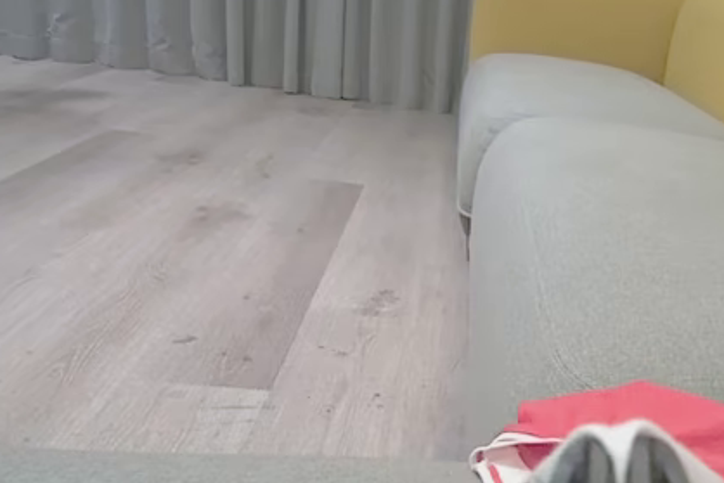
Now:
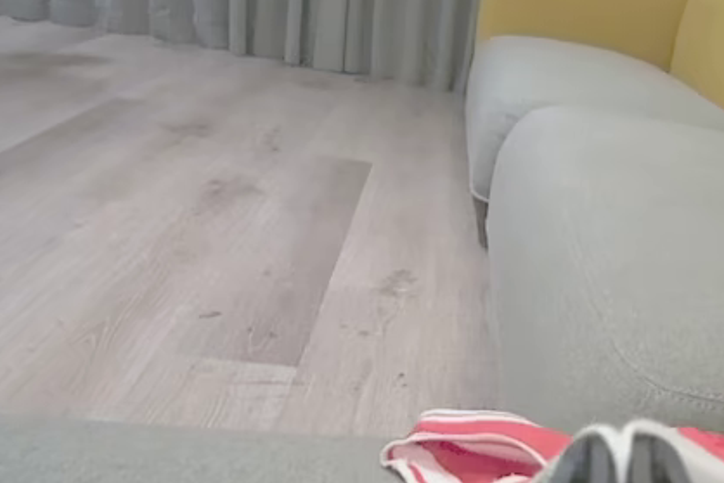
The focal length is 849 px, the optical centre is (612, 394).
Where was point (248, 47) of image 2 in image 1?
[246, 77]
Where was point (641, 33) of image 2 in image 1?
[634, 46]
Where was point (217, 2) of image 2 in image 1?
[215, 34]
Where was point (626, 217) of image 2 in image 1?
[587, 221]
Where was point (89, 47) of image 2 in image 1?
[86, 82]
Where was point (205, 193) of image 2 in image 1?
[191, 219]
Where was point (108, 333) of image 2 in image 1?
[78, 361]
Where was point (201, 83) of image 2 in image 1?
[197, 113]
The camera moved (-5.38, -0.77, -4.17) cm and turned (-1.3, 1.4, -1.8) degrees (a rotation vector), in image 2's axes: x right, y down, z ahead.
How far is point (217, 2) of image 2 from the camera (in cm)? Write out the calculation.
In image 1: (215, 34)
Lens distortion: small
Without the rotation = (215, 34) rotated by (1.3, -1.4, 1.8) degrees = (197, -6)
Disparity in x = 197 - 217 = -20 px
Pixels from centre = 197 - 612 = -415 px
Depth = (focal length * move right - pixels from centre * move ahead) / disparity = (849 * (-5.38) - (-415) * (-4.17)) / (-20) = (-4567.62 - 1730.55) / (-20) = -6298.17 / (-20) = 314.9 cm
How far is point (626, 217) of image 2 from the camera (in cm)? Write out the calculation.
In image 1: (587, 221)
Lens distortion: small
Without the rotation = (587, 221) rotated by (1.3, -1.4, 1.8) degrees = (572, 200)
Disparity in x = 572 - 626 = -54 px
Pixels from centre = 572 - 612 = -40 px
Depth = (focal length * move right - pixels from centre * move ahead) / disparity = (849 * (-5.38) - (-40) * (-4.17)) / (-54) = (-4567.62 - 166.8) / (-54) = -4734.42 / (-54) = 87.7 cm
